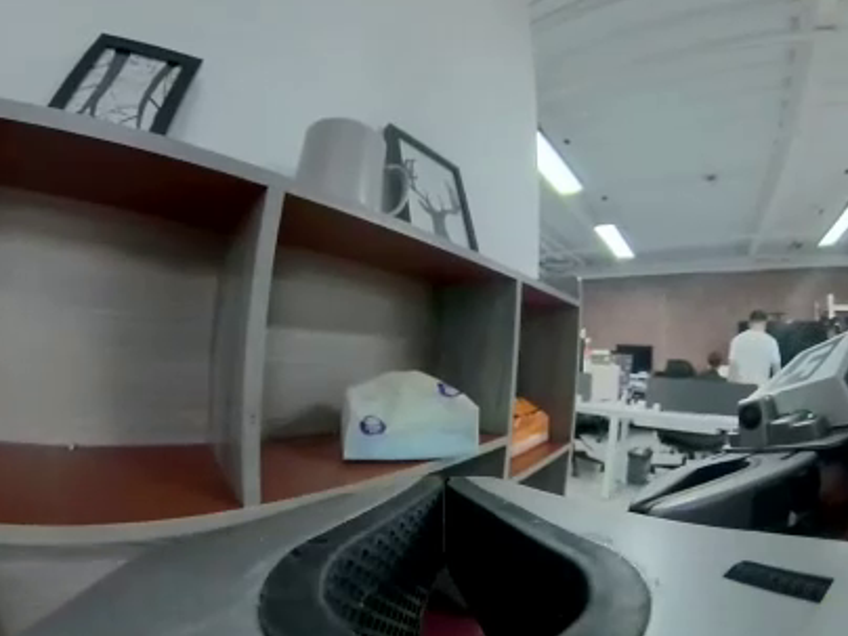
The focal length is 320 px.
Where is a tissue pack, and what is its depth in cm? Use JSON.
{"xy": [412, 416], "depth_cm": 28.2}
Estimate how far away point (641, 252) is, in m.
4.22
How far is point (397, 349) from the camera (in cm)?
42.8
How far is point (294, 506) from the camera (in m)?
0.19
